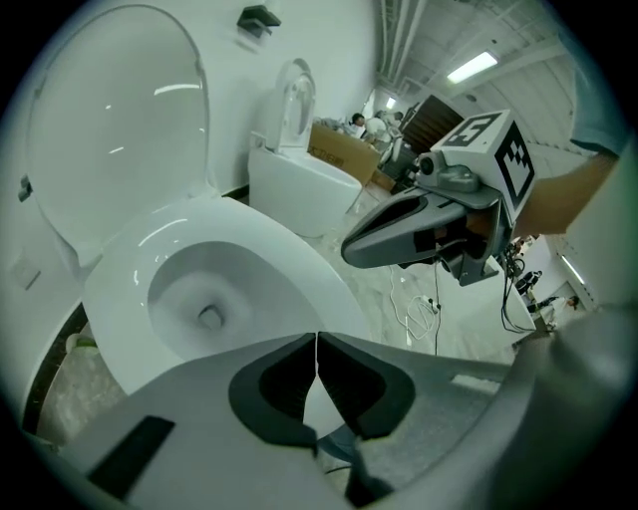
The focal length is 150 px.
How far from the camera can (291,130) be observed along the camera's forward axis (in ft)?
2.233

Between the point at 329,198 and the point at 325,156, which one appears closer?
the point at 329,198

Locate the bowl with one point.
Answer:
[209,289]

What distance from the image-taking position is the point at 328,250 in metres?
0.987

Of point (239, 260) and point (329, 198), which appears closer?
point (239, 260)

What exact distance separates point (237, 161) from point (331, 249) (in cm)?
83.1

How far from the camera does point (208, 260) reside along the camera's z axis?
282 millimetres

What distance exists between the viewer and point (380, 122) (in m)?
1.881

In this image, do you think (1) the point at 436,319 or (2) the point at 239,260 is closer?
(2) the point at 239,260

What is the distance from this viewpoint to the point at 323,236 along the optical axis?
3.525ft

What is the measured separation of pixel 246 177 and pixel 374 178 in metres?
3.312

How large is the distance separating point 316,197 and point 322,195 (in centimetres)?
3.4

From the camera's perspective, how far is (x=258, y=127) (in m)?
0.753

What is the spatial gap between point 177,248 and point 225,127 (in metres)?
0.749

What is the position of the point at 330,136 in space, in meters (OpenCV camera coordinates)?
(0.102, -0.993, 1.070)

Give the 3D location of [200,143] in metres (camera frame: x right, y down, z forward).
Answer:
(-0.254, -0.241, 0.231)

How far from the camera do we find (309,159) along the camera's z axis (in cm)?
87.7

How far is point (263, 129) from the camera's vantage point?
0.614 meters
